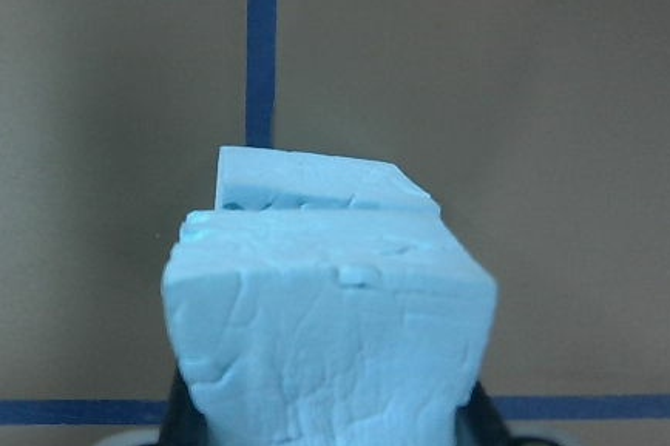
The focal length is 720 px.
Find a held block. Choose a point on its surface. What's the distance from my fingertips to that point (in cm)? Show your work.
Where the fingertips would meet: at (318, 390), depth ≈ 16.0 cm
Held block: at (329, 354), depth ≈ 14.4 cm
Forward = object depth - fingertip depth = 14.4 - 16.0 = -1.6 cm
Right of the fingertips ≈ 0.1 cm
Down from the fingertips ≈ -1.3 cm
Straight-line distance = √(forward² + right² + down²) = √((-1.6)² + 0.1² + (-1.3)²) = 2.1 cm
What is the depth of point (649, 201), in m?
0.253
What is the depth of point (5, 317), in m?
0.255
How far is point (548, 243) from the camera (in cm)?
25.5
